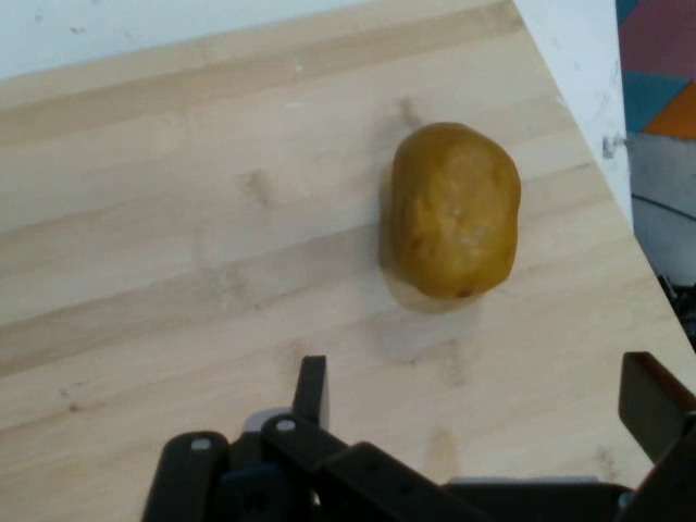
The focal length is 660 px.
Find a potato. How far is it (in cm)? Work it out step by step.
Pixel: (454, 210)
Edges: (454, 123), (454, 298)
Apparent span = 298 − 123 = 175 px
Actual span ≈ 8.8 cm
Distance from the camera = focal length × actual span ÷ apparent span = 660 × 8.8 ÷ 175 = 33.2 cm
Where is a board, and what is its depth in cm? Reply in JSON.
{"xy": [164, 240], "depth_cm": 34.1}
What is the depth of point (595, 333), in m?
0.345
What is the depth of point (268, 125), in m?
0.370
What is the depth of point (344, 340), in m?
0.331
